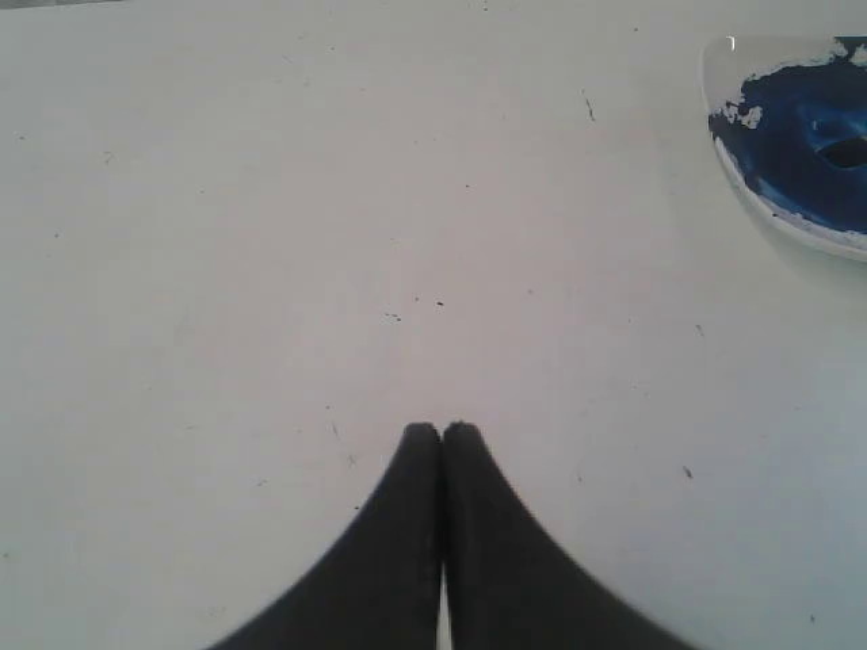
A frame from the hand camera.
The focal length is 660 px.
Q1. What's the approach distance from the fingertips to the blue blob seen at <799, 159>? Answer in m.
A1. 0.271 meters.

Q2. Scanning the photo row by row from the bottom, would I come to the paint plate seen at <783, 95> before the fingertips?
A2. No.

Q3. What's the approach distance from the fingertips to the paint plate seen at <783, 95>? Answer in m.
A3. 0.331 meters.

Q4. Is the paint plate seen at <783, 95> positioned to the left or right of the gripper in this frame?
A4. Right.

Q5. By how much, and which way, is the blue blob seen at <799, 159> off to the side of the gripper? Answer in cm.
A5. 20.0 centimeters right.

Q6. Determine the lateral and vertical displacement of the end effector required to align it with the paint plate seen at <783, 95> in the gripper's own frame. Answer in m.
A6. 0.216 meters right, then 0.041 meters up.

